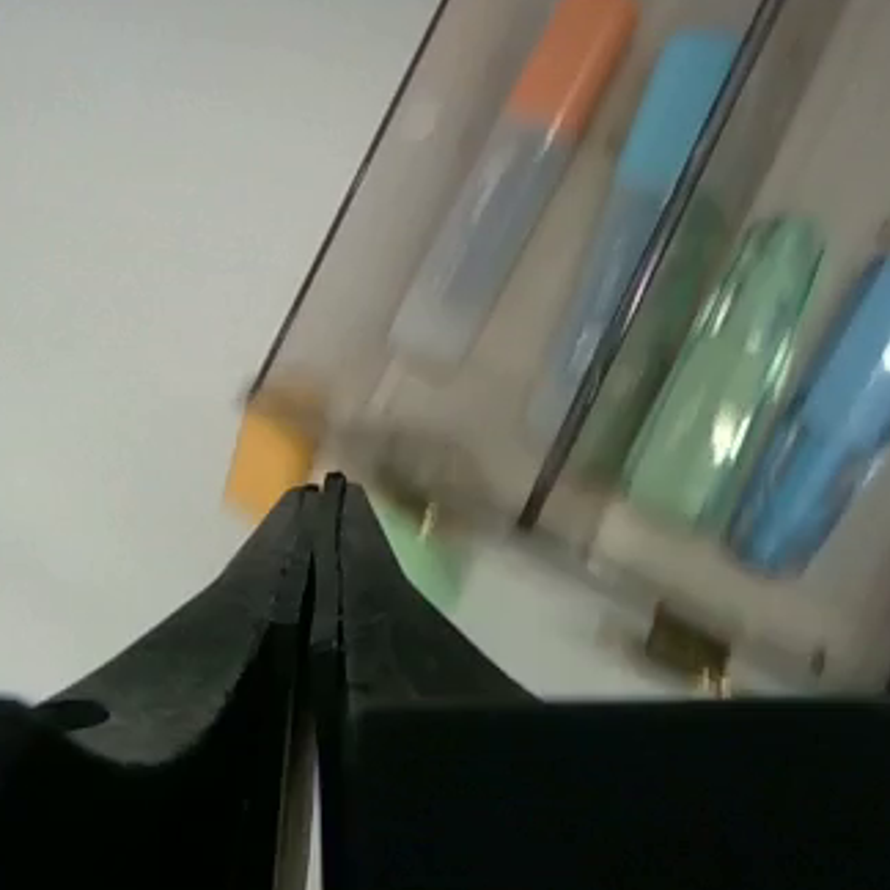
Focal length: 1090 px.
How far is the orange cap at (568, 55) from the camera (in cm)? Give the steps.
Actual size ~ 2.1 cm
Edge pixels: (540, 41), (609, 76)
Size in pixels = sqrt((609 - 540)**2 + (76 - 41)**2) = 77 px
Distance from the camera = focal length * actual size / size in pixels = 1090 * 2.1 / 77 = 29.7 cm
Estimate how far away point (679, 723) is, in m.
0.034
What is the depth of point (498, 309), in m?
0.310
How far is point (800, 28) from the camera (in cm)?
28.7
